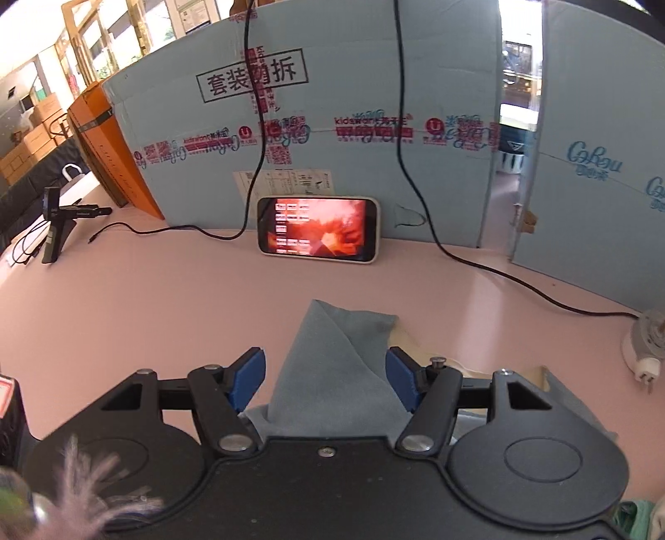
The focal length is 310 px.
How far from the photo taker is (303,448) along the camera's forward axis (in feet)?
0.18

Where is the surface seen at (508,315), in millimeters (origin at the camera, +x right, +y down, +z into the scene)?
(180, 34, 265)

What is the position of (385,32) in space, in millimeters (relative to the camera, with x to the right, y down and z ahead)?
(48, -203, 187)

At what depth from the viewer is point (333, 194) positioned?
33.7 centimetres

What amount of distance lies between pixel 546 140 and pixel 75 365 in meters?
0.60

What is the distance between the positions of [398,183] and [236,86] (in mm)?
199

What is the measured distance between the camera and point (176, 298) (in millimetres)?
361

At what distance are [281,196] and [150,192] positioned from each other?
0.790 ft

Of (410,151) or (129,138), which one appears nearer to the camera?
(410,151)

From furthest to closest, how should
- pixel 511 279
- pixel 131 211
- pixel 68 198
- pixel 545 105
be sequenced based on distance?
pixel 68 198, pixel 131 211, pixel 511 279, pixel 545 105

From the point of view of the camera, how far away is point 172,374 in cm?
28.5

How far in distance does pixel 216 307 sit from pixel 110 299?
209 millimetres

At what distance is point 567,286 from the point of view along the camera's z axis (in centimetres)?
26.7

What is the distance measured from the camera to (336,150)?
0.964 feet

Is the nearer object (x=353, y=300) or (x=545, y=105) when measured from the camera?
(x=545, y=105)

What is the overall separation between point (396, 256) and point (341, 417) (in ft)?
0.64

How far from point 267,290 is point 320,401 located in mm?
154

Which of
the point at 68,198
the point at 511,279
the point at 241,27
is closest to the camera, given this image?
the point at 241,27

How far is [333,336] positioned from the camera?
0.27m

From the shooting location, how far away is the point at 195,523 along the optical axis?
0.03 metres

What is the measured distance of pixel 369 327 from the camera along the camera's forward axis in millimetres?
274

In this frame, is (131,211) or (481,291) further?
(131,211)

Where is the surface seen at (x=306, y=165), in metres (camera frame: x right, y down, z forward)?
(-0.021, -0.125, 0.319)
